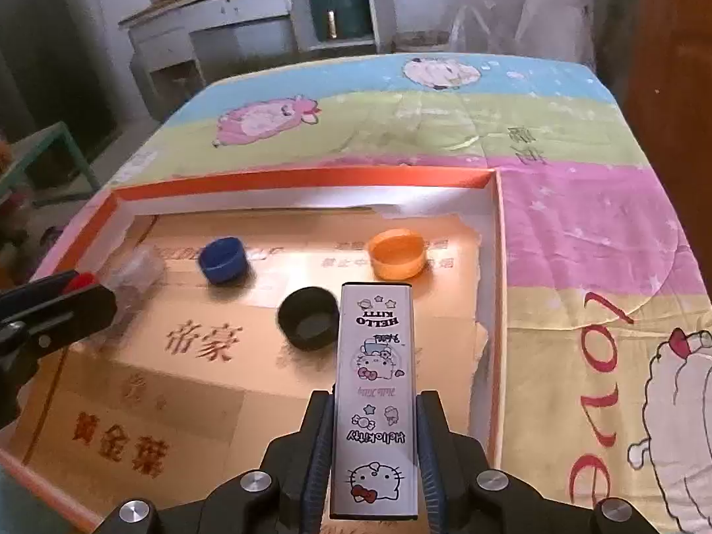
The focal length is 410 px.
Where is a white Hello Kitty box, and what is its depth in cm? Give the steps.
Pixel: (374, 395)
Edge pixels: (334, 401), (415, 401)
Span in the image = 415 - 334 = 81 px
Actual span ≈ 2.4 cm
Distance = focal length × actual span / span in the image = 410 × 2.4 / 81 = 12.1 cm
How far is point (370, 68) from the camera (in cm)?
43.5
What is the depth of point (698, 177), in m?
0.493
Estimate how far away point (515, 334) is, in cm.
19.0
